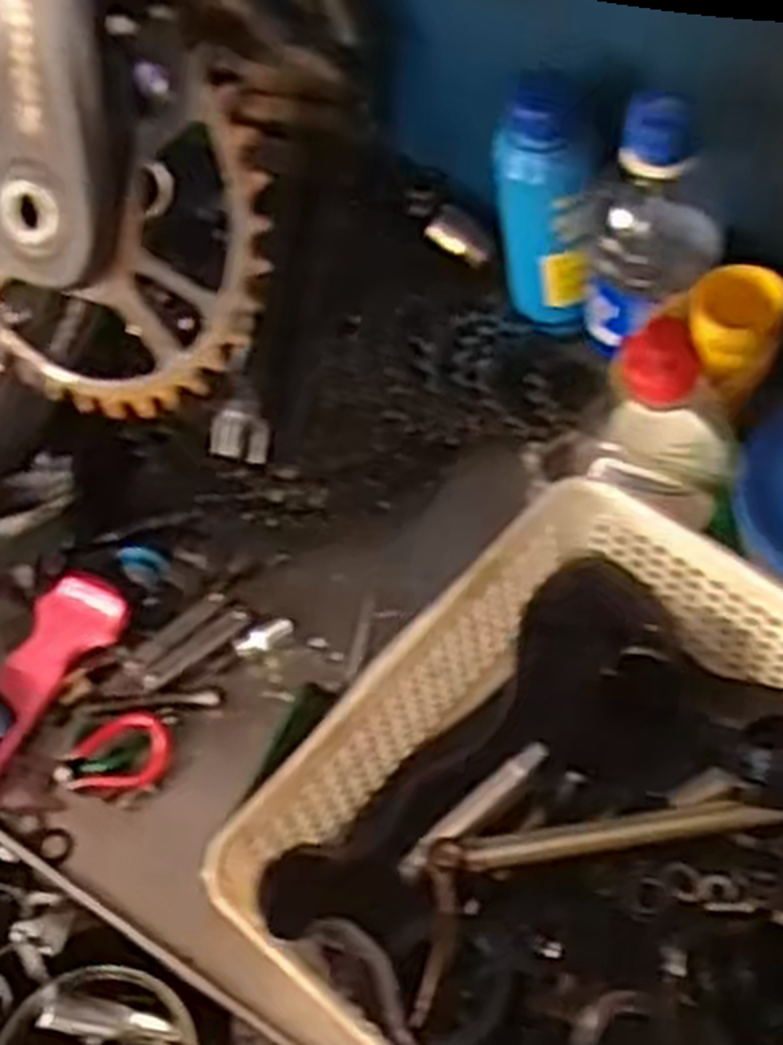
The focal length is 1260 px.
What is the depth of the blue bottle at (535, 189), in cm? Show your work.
Endpoints: (544, 74), (544, 332)
Physical size ≈ 12.7 cm
Apparent size = 332 - 74 = 258 px
Depth = focal length × physical size / apparent size = 1260 × 12.7 / 258 = 62.0 cm
